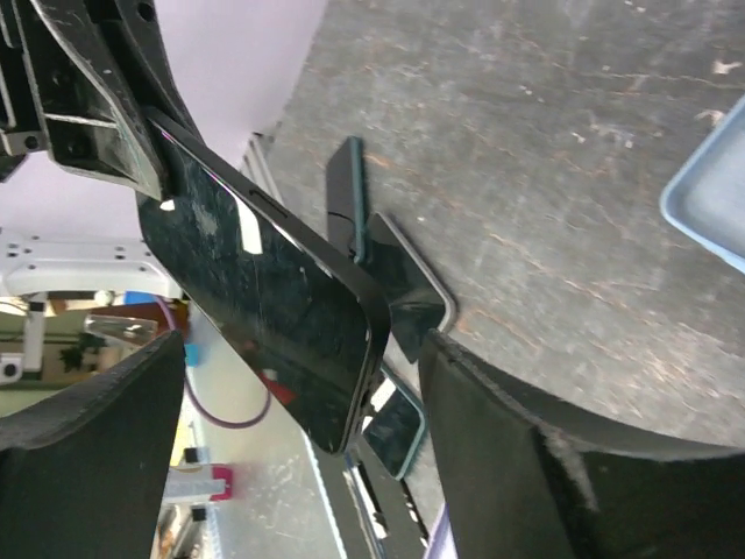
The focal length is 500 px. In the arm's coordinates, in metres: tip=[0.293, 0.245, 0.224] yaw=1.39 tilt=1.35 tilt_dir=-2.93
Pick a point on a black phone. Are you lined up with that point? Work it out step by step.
Black phone: at (345, 165)
Going straight down, the gripper lands at: (301, 337)
Offset right in the image: about -0.283 m (measured in the arm's xy plane; from this camera angle, the point appears right of the landing spot)
Offset up in the image: about 0.229 m
Image right, in the arm's axes = (cos(yaw), sin(yaw)) = (cos(1.39), sin(1.39)) = (0.180, 0.984)
Image up, in the arm's axes = (-sin(yaw), cos(yaw)) = (-0.984, 0.180)
Move = offset right * image right + offset up * image up = -0.283 * (0.180, 0.984) + 0.229 * (-0.984, 0.180) = (-0.276, -0.237) m
New position = tip + move = (0.293, 0.245) + (-0.276, -0.237) = (0.017, 0.008) m
Distance to move = sqrt((-0.276)^2 + (-0.237)^2) = 0.364 m
Lined up (within 0.02 m)? 0.364 >= 0.02, so no
